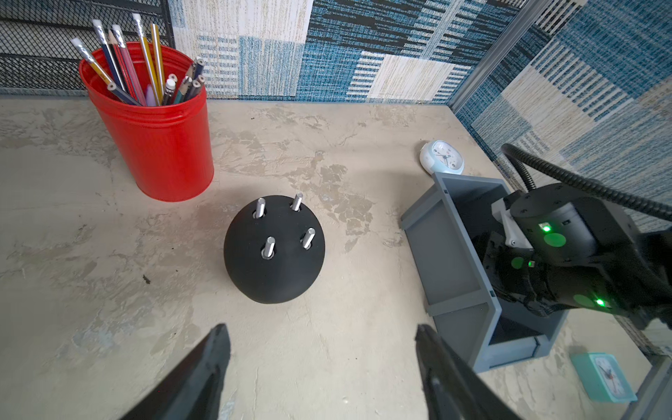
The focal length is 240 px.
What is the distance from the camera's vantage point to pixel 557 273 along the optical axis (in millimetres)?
253

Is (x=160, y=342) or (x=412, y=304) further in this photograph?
(x=412, y=304)

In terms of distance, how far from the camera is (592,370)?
1.227ft

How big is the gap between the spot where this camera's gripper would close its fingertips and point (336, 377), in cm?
24.0

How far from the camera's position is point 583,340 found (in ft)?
1.404

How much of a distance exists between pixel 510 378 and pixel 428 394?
39.6cm

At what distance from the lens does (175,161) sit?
28.2 cm

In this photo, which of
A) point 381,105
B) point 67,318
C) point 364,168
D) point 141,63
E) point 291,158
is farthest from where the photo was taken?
point 381,105

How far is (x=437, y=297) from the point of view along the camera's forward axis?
35.9 cm

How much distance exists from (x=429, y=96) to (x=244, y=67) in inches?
21.84

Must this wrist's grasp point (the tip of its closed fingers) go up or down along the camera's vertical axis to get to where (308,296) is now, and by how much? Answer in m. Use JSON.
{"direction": "down", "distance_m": 0.069}

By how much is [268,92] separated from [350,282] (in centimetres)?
42.2

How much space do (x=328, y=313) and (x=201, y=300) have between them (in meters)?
0.161

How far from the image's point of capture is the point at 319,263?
262 millimetres

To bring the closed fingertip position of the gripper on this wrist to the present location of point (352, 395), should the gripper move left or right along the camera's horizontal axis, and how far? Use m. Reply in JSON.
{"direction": "right", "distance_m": 0.033}

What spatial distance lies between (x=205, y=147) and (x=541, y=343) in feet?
1.736

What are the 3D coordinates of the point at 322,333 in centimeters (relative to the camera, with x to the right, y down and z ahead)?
(-0.3, 15.8, 30.6)

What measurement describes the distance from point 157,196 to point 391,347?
375 mm

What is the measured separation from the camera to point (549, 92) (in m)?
0.582

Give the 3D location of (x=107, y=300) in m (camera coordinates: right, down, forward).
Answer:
(-0.237, 0.099, 0.257)

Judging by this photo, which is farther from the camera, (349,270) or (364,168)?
(364,168)

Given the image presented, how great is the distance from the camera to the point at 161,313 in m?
0.265

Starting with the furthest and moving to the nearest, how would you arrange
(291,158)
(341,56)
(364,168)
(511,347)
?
(341,56)
(364,168)
(291,158)
(511,347)

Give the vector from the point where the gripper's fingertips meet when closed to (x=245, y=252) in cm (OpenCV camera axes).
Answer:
(-7.8, -0.6, 13.5)

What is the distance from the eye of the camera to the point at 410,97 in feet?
2.329

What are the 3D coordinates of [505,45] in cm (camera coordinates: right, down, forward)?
(49.4, -40.5, 64.0)

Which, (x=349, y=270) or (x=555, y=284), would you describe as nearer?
(x=555, y=284)
